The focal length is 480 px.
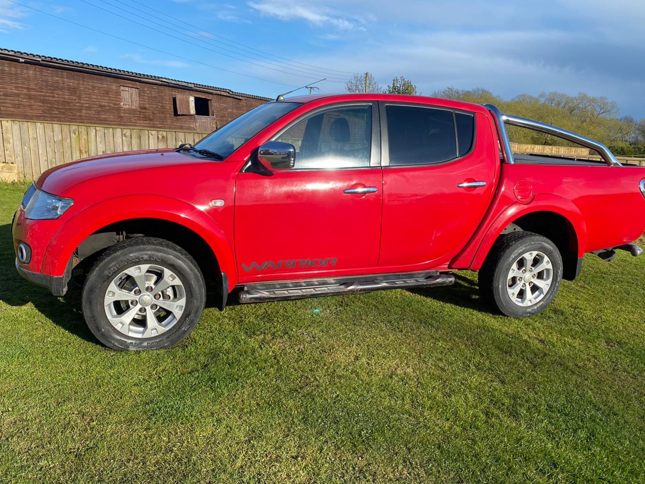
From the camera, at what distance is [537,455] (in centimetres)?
256

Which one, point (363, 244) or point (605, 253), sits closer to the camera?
point (363, 244)

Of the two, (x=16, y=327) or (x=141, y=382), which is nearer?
(x=141, y=382)

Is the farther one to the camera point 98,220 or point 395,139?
point 395,139

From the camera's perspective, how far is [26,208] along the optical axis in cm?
357

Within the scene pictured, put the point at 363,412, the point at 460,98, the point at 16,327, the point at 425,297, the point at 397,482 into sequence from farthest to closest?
1. the point at 460,98
2. the point at 425,297
3. the point at 16,327
4. the point at 363,412
5. the point at 397,482

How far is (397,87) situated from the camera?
33.7m

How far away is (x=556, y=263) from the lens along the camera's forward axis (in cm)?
454

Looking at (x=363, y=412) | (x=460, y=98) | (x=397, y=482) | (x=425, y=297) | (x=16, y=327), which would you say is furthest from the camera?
(x=460, y=98)

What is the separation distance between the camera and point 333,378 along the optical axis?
3.22 m

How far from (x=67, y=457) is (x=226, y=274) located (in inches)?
63.8

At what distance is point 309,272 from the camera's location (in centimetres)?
394

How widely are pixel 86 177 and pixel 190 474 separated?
7.19 feet

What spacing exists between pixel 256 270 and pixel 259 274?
0.05 metres

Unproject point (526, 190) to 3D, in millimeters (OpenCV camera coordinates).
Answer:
(1857, -470, 4383)

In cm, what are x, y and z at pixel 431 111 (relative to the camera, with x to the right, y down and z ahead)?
(97, -116, 429)

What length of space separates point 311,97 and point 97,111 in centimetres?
2224

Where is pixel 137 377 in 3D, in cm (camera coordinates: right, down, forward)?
(-119, 87, 312)

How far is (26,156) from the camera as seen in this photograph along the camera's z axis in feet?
37.2

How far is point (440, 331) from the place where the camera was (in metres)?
4.09

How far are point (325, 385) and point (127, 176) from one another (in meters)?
2.00

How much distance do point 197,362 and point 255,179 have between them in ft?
4.53

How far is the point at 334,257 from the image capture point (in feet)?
13.0
